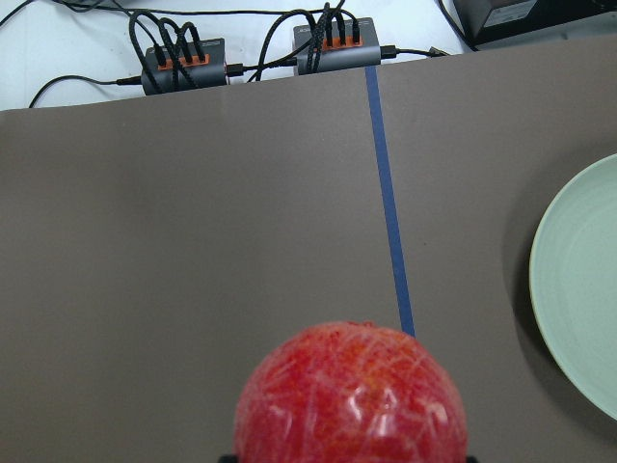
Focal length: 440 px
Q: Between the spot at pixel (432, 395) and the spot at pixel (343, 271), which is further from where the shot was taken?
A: The spot at pixel (343, 271)
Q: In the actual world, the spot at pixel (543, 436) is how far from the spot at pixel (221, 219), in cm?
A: 31.9 centimetres
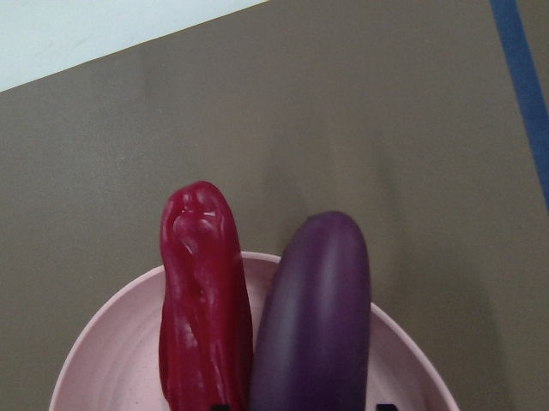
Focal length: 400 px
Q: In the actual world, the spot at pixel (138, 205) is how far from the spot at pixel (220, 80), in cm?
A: 8.7 centimetres
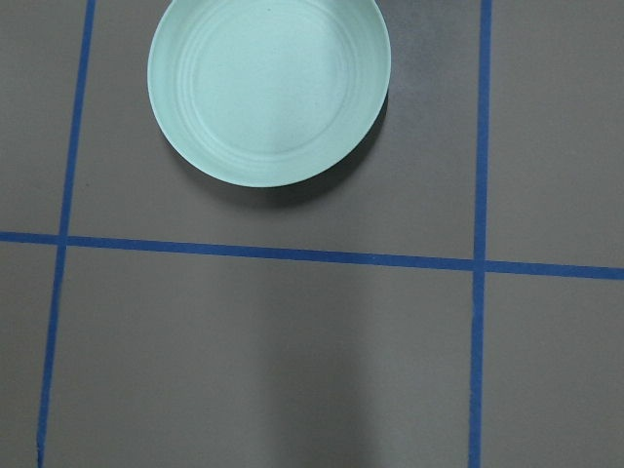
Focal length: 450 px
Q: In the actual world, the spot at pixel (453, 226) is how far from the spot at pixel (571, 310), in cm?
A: 12.4 centimetres
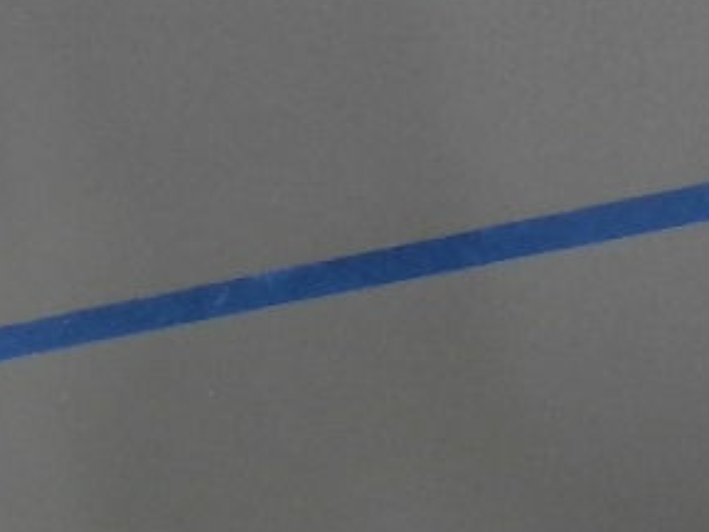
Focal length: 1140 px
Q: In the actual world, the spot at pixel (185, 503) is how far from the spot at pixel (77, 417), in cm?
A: 4.0 centimetres
